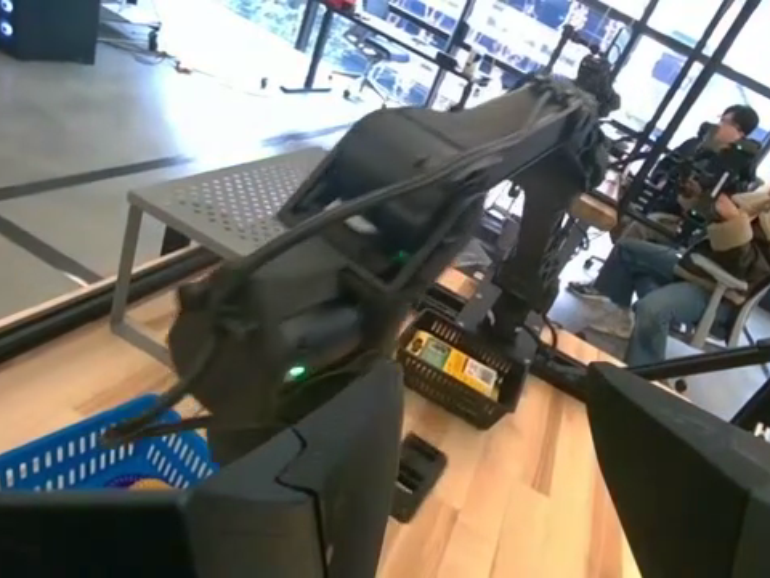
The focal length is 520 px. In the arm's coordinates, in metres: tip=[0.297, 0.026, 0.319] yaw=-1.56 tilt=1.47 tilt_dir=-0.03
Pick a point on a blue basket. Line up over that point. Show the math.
Blue basket: at (63, 463)
Going straight down, the gripper lands: below the image
Error right in the image ≈ -0.176 m
Error up in the image ≈ 0.173 m
Image right, in the arm's axes = (cos(yaw), sin(yaw)) = (cos(-1.56), sin(-1.56)) = (0.011, -1.000)
Image up, in the arm's axes = (-sin(yaw), cos(yaw)) = (1.000, 0.011)
Move = error right × image right + error up × image up = -0.176 × (0.011, -1.000) + 0.173 × (1.000, 0.011) = (0.171, 0.178) m
New position = tip + move = (0.297, 0.026) + (0.171, 0.178) = (0.468, 0.204) m
Length of the move = √(0.171² + 0.178²) = 0.247 m
Lined up before the move (within 0.02 m)? 0.247 ≥ 0.02, so no
